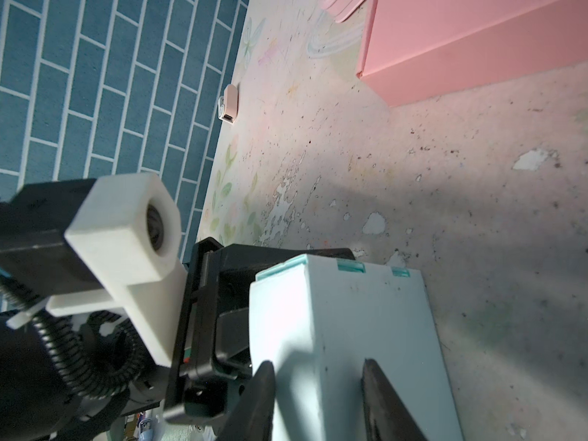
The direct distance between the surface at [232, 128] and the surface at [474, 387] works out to 52.2 centimeters.
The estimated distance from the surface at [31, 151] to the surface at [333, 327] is 65.1 centimeters.
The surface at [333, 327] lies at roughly 9.0 centimeters from the camera.
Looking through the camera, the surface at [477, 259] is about 13.4 centimeters away.
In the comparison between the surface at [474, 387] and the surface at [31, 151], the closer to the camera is the surface at [474, 387].
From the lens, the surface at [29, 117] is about 48.8 centimeters away.
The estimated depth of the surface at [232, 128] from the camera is 52.3 centimeters.
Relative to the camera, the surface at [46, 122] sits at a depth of 49.9 centimeters.
